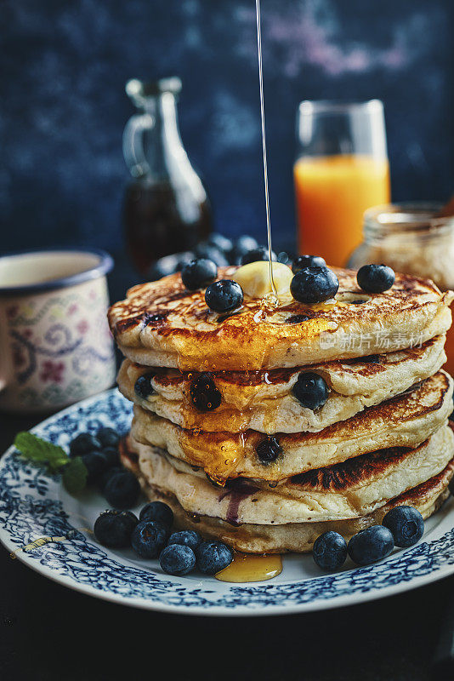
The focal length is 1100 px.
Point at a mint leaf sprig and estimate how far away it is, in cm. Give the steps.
Position in the image: (53, 460)
Edge pixels: (16, 435), (86, 483)
Size in the image = √((86 − 16)² + (483 − 435)²) = 85 px
Real size ≈ 3.3 cm
Distance from the camera = focal length × real size ÷ size in the image = 1100 × 3.3 ÷ 85 = 42.7 cm
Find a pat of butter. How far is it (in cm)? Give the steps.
Position in the image: (261, 278)
Edge pixels: (232, 278), (292, 278)
Size in the image = 292 − 232 = 60 px
Real size ≈ 2.2 cm
Distance from the camera = focal length × real size ÷ size in the image = 1100 × 2.2 ÷ 60 = 40.3 cm
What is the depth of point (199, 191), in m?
0.68
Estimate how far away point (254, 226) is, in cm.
90.1
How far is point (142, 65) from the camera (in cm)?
79.5
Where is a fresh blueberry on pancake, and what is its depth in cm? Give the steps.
Position in the image: (314, 285)
Edge pixels: (290, 288), (338, 282)
Size in the image = √((338 − 290)² + (288 − 282)²) = 48 px
Real size ≈ 1.7 cm
Distance from the camera = focal length × real size ÷ size in the image = 1100 × 1.7 ÷ 48 = 39.0 cm
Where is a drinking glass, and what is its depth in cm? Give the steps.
Position in the image: (337, 174)
Edge pixels: (327, 263), (348, 103)
Size in the image = √((348 − 327)² + (263 − 103)²) = 161 px
Real size ≈ 9.7 cm
Distance from the camera = focal length × real size ÷ size in the image = 1100 × 9.7 ÷ 161 = 66.3 cm
